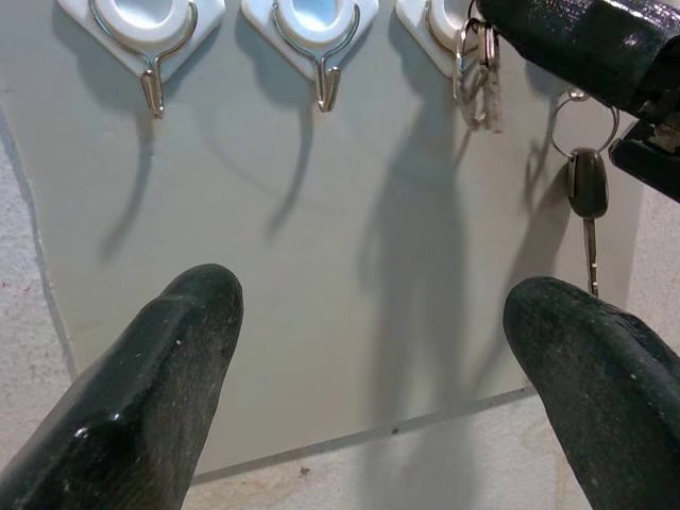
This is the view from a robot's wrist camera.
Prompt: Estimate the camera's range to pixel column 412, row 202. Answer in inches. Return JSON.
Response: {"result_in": 7.8}

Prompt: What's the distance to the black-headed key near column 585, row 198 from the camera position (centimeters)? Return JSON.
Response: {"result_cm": 20.0}

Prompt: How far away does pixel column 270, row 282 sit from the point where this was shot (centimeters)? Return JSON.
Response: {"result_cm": 18.8}

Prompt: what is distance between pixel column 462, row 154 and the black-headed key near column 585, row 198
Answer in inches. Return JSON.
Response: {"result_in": 2.4}

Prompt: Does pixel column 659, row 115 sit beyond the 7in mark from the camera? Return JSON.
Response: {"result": false}

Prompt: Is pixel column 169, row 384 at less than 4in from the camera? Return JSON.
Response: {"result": true}

